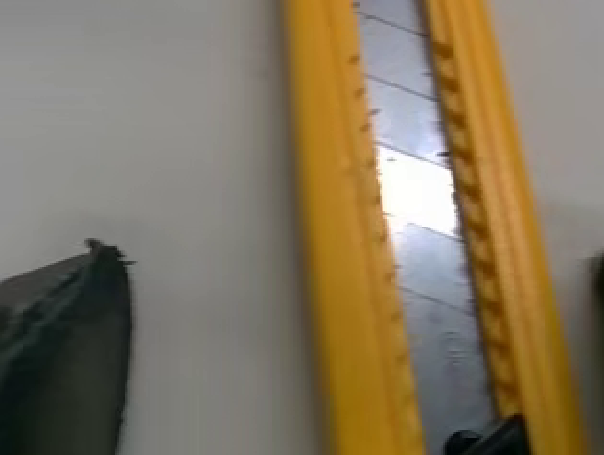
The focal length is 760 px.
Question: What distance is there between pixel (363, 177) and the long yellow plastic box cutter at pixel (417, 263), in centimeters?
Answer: about 1.3 cm

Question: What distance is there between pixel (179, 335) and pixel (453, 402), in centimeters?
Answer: about 3.9 cm

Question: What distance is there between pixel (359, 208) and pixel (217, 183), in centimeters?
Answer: about 2.8 cm

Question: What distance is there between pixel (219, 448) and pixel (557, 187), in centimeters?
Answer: about 5.9 cm

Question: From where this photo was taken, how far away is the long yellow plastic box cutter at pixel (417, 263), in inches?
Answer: about 3.7 in

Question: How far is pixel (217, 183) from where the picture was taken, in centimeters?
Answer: about 11.1 cm

